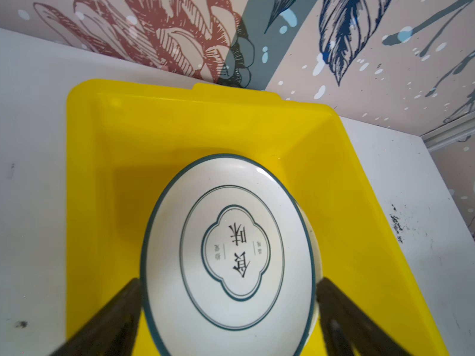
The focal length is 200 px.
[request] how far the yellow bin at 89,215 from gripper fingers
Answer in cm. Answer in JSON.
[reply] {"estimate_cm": 7.4}
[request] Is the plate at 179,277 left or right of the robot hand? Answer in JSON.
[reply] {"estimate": "left"}
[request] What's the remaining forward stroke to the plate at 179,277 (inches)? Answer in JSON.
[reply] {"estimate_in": 1.7}
